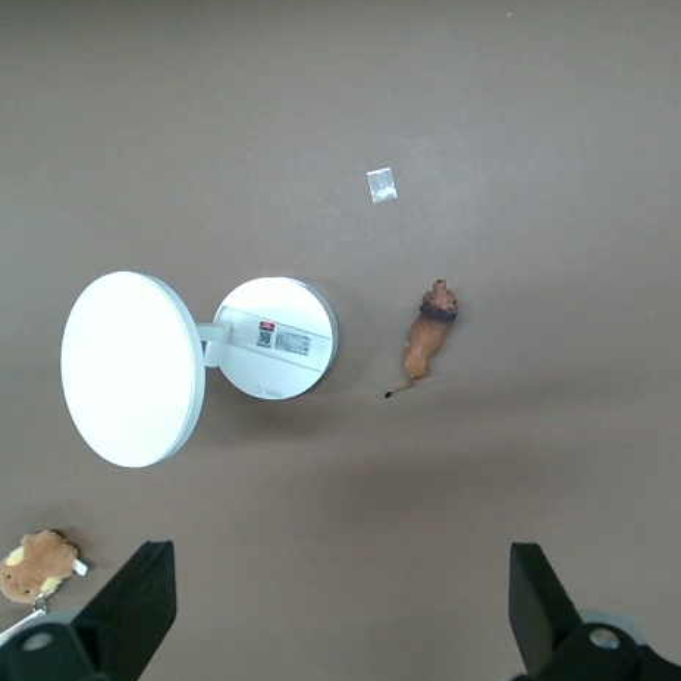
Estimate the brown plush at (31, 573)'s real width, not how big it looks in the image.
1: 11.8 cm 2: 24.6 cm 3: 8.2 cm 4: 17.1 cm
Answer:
3: 8.2 cm
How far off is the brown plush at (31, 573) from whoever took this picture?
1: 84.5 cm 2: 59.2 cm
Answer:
2: 59.2 cm
